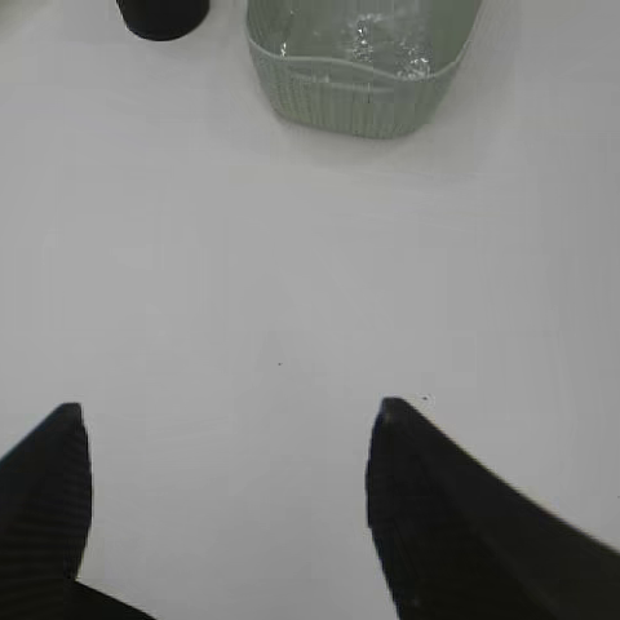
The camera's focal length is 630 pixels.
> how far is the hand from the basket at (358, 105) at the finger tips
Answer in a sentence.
The Euclidean distance from the gripper fingertips to the basket is 362 millimeters.
